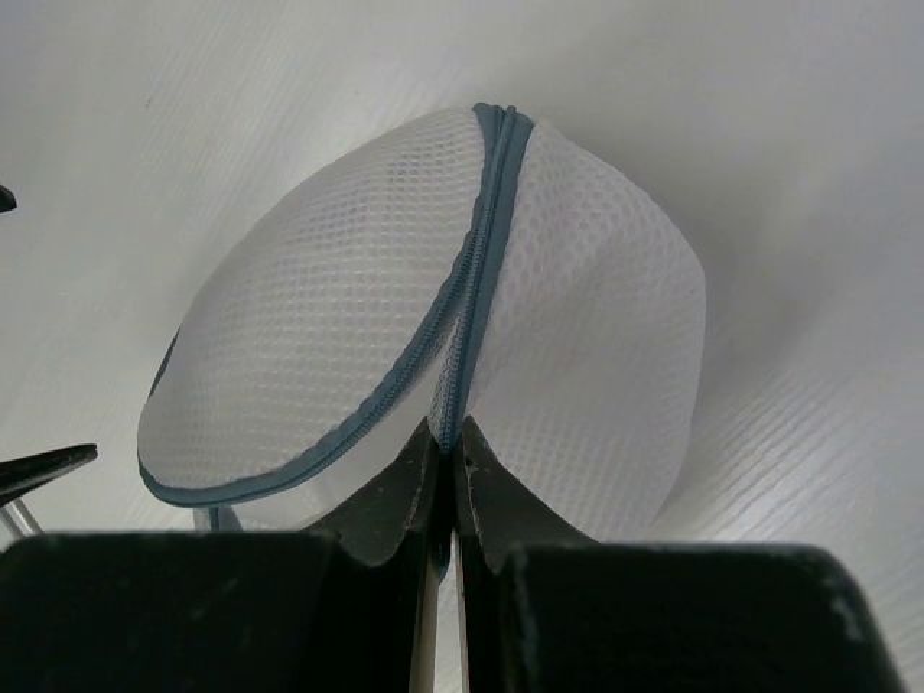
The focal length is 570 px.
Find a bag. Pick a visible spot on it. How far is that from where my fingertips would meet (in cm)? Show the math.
Where the fingertips would meet: at (447, 428), depth ~ 14.9 cm
Bag: at (467, 266), depth ~ 14.7 cm
Ahead = object depth - fingertip depth = 14.7 - 14.9 = -0.2 cm
Right of the fingertips ~ 0.5 cm
Down from the fingertips ~ -4.2 cm
Straight-line distance = sqrt(ahead**2 + right**2 + down**2) = sqrt((-0.2)**2 + 0.5**2 + (-4.2)**2) = 4.2 cm
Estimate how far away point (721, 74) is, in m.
0.189
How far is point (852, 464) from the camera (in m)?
0.188
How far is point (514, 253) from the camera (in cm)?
14.8
